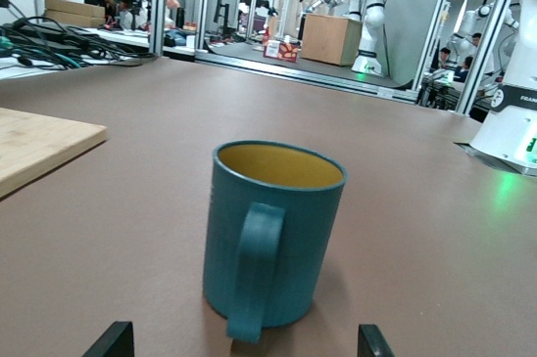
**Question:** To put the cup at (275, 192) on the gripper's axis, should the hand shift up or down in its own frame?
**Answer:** up

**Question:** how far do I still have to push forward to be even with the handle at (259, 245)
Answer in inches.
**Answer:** 0.6in

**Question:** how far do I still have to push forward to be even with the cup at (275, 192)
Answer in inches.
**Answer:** 1.4in

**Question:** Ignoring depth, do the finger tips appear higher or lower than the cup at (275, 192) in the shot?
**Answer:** lower

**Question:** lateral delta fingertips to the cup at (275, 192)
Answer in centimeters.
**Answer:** 1.2cm to the right

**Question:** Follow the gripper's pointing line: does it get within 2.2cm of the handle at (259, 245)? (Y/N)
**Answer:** N

